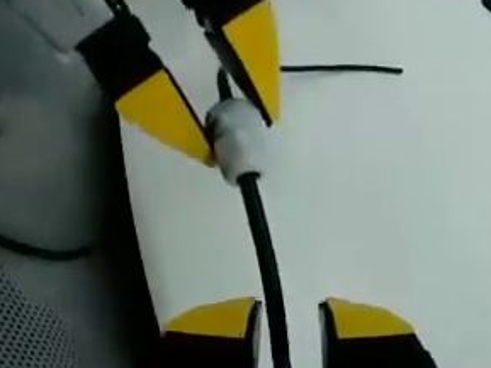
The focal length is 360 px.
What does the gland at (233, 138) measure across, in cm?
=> 2.0
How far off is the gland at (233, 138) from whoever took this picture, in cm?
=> 11.9
